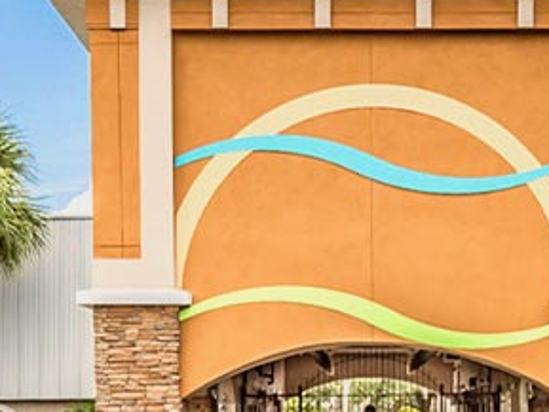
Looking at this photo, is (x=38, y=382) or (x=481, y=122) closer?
(x=481, y=122)

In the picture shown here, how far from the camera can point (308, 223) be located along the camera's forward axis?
1617 centimetres

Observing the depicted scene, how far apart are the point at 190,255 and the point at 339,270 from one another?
204cm

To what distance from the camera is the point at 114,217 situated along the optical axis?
16198 mm

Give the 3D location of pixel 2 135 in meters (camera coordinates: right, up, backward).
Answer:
(-4.46, 1.16, -19.83)

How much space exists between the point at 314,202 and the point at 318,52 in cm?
206

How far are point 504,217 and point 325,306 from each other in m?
2.75

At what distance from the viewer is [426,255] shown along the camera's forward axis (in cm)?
1605

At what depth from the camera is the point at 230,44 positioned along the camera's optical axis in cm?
1631

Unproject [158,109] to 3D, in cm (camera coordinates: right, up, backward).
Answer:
(-156, 132, -1616)

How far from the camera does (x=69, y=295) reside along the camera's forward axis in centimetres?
2144

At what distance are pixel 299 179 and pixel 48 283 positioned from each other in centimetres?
705

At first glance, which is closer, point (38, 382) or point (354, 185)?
point (354, 185)

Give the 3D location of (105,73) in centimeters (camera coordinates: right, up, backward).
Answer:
(-228, 180, -1619)

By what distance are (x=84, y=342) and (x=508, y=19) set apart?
9910mm

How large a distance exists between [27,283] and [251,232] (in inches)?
263

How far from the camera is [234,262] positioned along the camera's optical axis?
1621 cm

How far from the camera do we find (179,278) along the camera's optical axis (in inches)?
638

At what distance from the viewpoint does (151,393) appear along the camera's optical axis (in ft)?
52.3

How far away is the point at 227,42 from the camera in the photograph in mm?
16316
